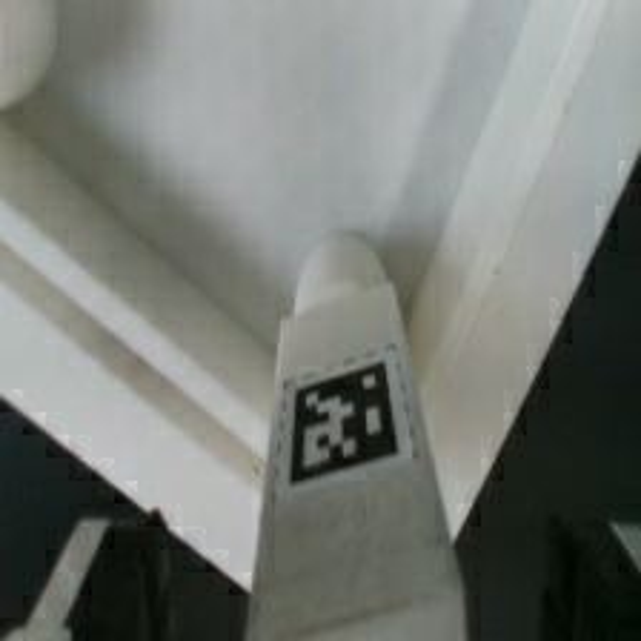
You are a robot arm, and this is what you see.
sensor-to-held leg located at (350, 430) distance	8.9 centimetres.
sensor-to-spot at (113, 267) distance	13.4 centimetres.
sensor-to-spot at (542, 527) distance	17.6 centimetres.
